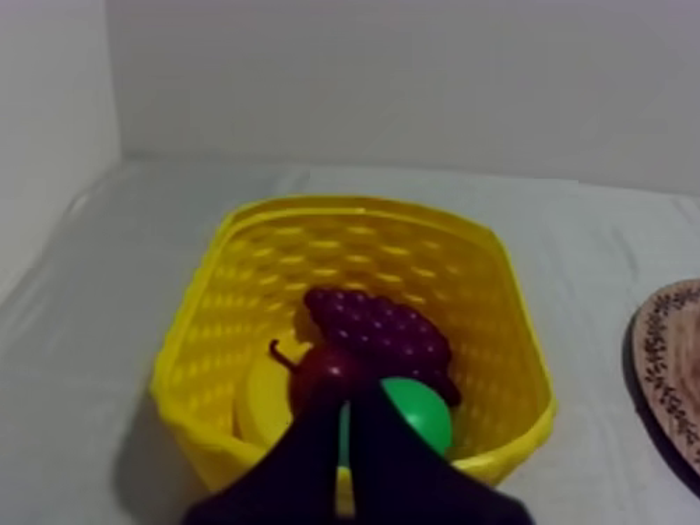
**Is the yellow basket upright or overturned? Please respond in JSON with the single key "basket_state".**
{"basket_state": "upright"}

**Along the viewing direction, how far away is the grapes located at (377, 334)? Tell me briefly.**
Looks like 352 mm.

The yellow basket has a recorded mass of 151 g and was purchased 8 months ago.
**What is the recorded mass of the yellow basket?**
151 g

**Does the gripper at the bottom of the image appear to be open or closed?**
Nearly or fully closed

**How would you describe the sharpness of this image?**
Somewhat soft and blurry

